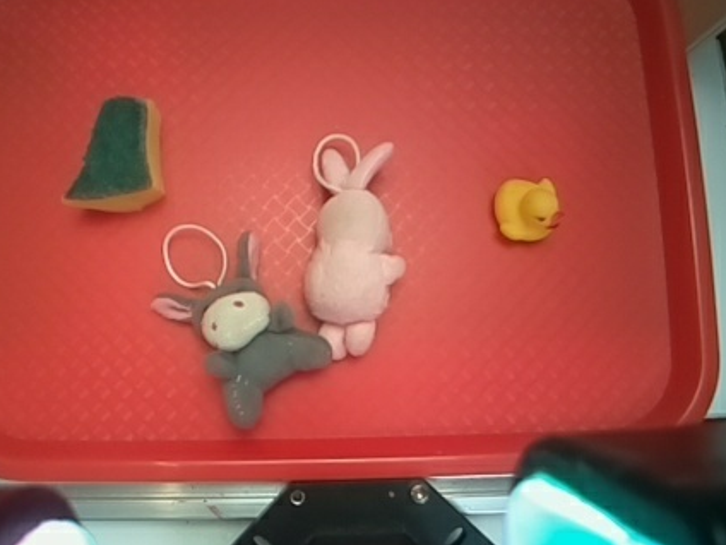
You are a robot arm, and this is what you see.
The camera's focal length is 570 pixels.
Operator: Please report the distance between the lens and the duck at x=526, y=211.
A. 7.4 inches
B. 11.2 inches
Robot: B
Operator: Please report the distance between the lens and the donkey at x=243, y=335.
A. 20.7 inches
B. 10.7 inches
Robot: B
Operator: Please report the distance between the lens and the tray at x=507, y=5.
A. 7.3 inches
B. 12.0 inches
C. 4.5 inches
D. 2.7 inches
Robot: B
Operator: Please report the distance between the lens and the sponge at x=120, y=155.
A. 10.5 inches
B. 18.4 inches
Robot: A
